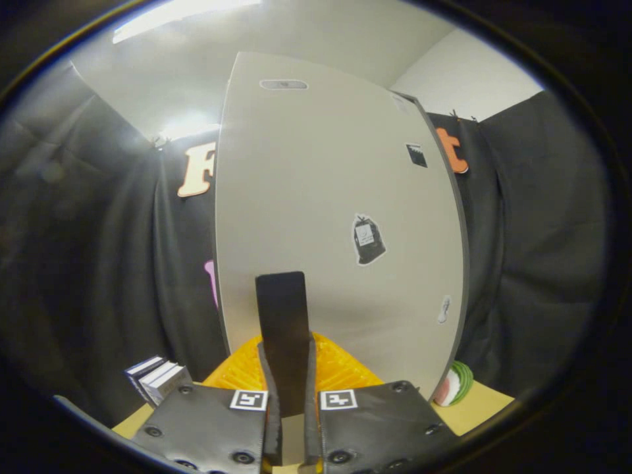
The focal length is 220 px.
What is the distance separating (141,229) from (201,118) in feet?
3.606

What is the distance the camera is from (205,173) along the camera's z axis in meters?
0.885

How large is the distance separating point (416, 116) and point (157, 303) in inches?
47.14

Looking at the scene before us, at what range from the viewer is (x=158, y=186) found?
86.4 centimetres

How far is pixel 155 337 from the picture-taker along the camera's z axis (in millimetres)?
680

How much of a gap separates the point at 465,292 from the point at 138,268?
113.3cm

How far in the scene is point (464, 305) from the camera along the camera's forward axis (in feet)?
0.964

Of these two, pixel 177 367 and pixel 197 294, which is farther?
pixel 197 294

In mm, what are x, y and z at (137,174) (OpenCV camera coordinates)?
(-848, -363, 733)

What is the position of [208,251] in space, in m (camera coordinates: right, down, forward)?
(-0.468, 0.068, 0.858)

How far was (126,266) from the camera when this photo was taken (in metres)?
0.652

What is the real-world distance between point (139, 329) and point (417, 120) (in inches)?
48.66

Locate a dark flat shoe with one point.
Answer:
(282, 323)

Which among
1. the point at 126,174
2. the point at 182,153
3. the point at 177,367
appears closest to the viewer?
the point at 177,367

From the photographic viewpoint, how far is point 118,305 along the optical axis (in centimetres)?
56.4

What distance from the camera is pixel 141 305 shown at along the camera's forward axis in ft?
2.231

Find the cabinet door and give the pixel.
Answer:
(331, 197)

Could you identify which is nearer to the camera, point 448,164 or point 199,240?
point 448,164

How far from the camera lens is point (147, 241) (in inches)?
31.04
